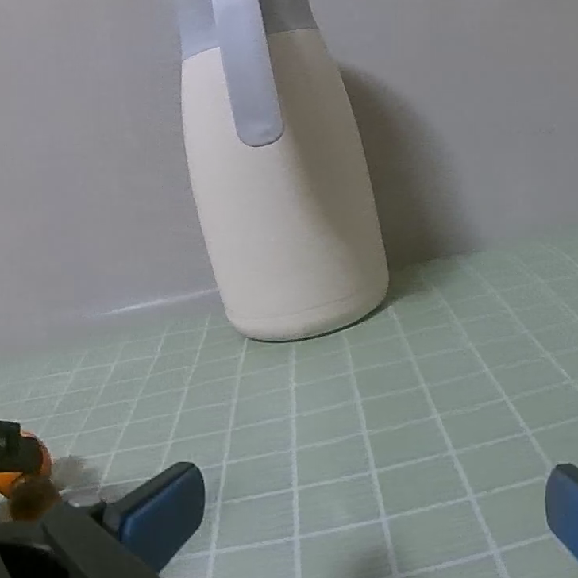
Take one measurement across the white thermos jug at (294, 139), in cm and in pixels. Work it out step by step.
Physical size ≈ 12.1 cm
Opposite edges: (187, 162), (356, 126)
Size in the image = sqrt((356 - 187)^2 + (162 - 126)^2) = 173 px
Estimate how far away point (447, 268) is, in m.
0.50
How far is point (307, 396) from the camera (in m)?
0.35
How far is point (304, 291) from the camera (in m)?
0.40
